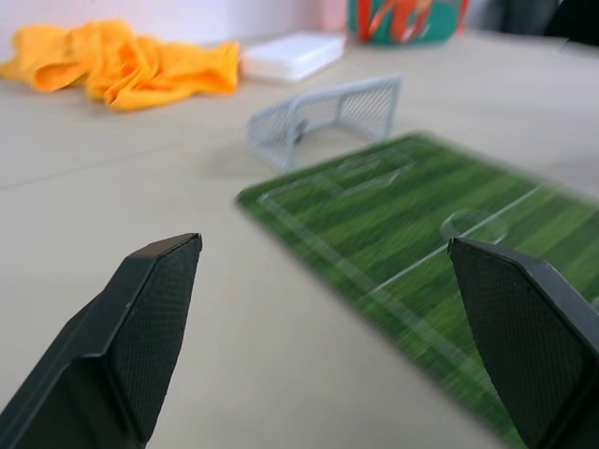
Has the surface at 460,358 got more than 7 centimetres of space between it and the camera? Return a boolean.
true
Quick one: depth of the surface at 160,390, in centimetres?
7.3 centimetres
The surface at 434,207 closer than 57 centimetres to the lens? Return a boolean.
true
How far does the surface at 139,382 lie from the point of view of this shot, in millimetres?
64 millimetres
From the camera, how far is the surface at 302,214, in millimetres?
238 millimetres
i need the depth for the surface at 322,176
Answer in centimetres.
27.8 centimetres
